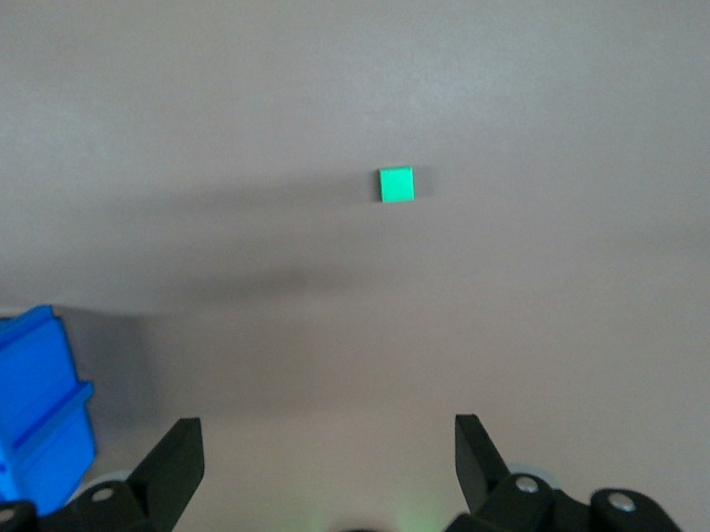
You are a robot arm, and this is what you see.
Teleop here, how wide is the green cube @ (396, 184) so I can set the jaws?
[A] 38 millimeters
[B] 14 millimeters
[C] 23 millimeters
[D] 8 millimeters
[A] 38 millimeters
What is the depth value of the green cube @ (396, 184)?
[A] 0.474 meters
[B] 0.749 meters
[A] 0.474 meters
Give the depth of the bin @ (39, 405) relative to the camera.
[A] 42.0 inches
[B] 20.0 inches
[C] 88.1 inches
[B] 20.0 inches
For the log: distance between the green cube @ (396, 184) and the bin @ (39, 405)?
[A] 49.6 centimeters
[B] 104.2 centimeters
[A] 49.6 centimeters
